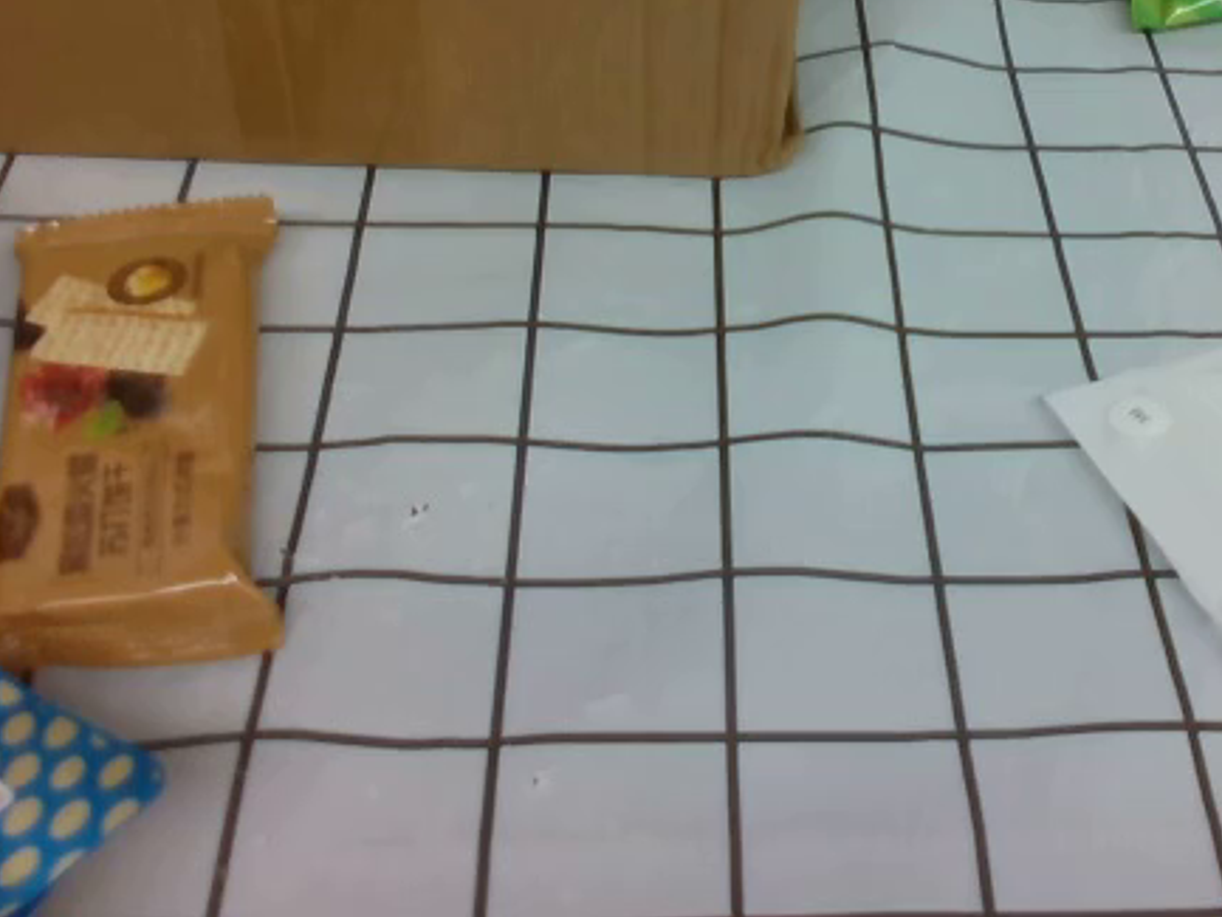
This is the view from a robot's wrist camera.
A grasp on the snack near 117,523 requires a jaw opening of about 5.3 centimeters.
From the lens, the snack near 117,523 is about 36.1 centimeters away.
